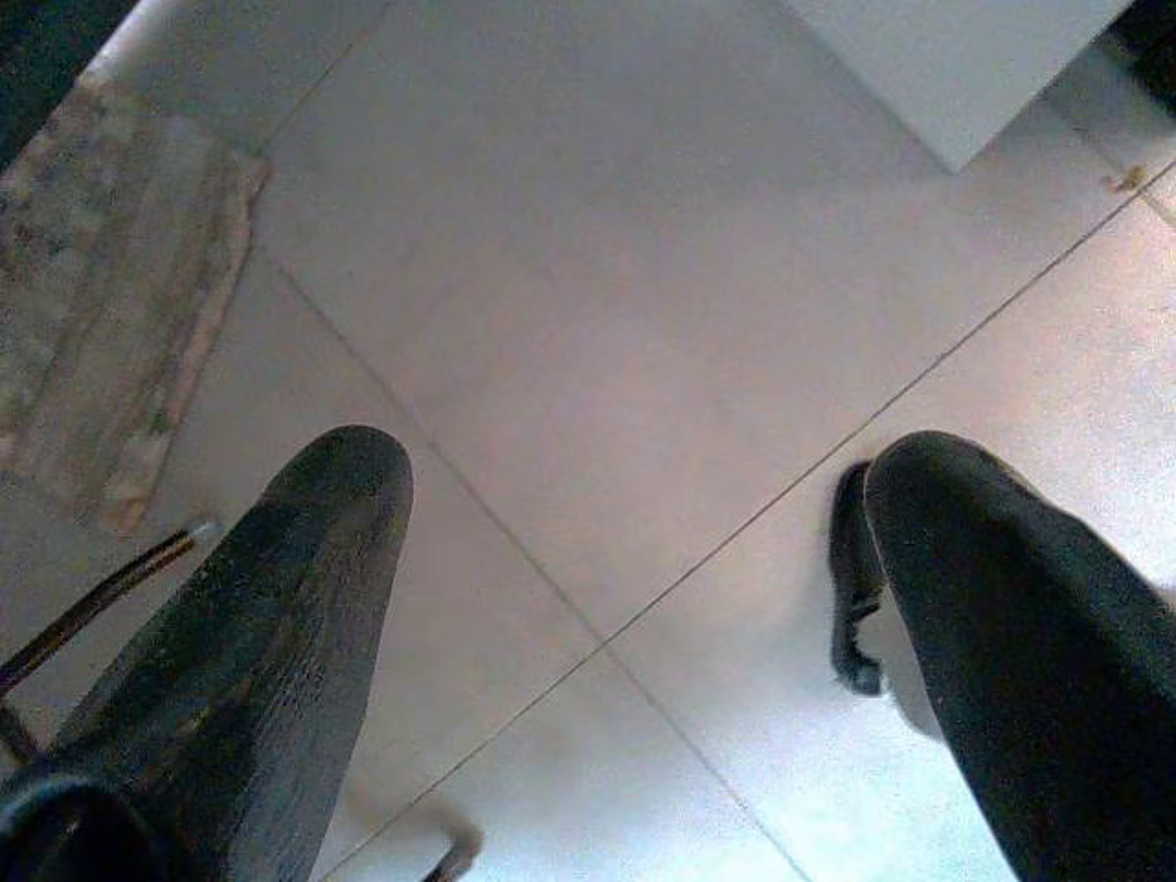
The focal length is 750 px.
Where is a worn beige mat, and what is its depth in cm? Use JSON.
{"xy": [111, 313], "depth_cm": 70.5}
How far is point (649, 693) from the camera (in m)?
0.63
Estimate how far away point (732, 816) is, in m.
0.62
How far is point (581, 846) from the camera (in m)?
0.65
